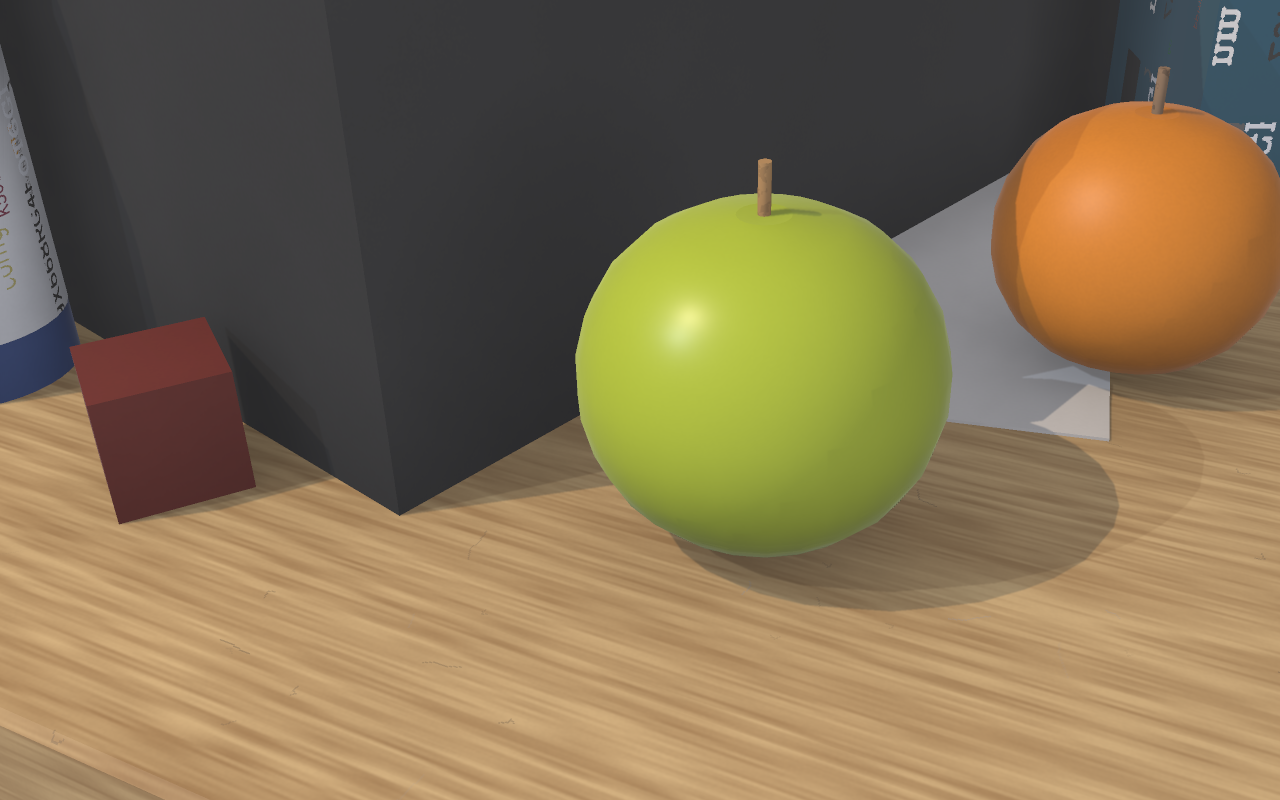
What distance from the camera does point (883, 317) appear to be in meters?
0.236

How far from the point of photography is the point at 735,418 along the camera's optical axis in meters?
0.232

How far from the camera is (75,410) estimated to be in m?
0.329

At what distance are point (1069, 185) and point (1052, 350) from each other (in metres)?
0.043

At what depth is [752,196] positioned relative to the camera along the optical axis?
10.25 inches

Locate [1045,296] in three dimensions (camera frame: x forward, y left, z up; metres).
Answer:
(0.305, -0.091, 0.023)

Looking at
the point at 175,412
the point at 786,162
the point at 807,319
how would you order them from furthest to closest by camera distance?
the point at 786,162 → the point at 175,412 → the point at 807,319

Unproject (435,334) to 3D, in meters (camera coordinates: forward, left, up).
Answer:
(0.277, 0.042, 0.013)

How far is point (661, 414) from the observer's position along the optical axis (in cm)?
23.7

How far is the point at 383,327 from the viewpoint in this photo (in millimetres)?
266

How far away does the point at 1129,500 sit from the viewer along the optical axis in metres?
0.283

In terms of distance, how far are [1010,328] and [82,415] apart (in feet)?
0.756

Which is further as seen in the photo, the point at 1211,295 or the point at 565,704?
the point at 1211,295

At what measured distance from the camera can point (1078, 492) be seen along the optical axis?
0.938ft

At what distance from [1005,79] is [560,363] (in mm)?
193

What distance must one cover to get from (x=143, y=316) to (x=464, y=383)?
101 millimetres

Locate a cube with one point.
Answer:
(164, 418)

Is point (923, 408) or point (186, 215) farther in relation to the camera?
point (186, 215)
